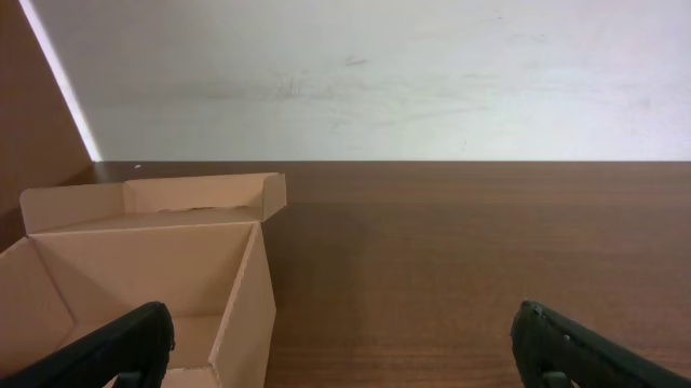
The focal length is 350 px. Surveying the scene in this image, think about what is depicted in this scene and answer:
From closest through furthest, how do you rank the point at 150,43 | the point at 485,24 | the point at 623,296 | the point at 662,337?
the point at 662,337 → the point at 623,296 → the point at 485,24 → the point at 150,43

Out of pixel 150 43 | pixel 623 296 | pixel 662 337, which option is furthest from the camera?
pixel 150 43

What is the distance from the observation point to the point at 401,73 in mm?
566

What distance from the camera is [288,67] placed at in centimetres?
57.9

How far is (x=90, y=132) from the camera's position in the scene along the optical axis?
2.215ft

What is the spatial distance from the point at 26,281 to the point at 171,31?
17.78 inches

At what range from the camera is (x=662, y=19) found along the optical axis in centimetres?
49.4

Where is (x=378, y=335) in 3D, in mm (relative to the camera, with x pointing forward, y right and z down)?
(302, 27, 122)

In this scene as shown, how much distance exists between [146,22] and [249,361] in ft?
1.910

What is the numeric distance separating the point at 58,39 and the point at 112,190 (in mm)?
404

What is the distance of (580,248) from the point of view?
1.281 ft

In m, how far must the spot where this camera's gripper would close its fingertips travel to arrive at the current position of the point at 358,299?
0.254

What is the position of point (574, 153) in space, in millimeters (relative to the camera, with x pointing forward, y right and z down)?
(596, 391, -71)

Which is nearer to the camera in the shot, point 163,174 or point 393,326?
point 393,326

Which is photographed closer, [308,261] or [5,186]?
[308,261]

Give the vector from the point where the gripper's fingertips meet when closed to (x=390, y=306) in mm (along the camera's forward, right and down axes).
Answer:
(235, 42, 71)

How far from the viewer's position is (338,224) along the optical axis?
1.497 feet

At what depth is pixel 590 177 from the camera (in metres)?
0.540

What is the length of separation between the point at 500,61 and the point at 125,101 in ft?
2.142

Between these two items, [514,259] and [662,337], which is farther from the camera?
[514,259]

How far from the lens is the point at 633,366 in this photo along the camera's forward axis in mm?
60

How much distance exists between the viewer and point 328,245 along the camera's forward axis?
420 mm

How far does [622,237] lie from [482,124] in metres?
0.268

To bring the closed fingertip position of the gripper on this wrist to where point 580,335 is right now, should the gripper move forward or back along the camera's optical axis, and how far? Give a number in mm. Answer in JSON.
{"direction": "back", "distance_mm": 24}

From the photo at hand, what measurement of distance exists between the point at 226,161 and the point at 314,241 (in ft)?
1.100

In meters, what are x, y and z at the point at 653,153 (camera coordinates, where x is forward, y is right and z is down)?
(0.582, 0.515, -0.070)

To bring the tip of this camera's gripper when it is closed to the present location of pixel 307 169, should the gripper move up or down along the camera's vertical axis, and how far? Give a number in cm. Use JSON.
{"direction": "up", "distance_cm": 7.8}
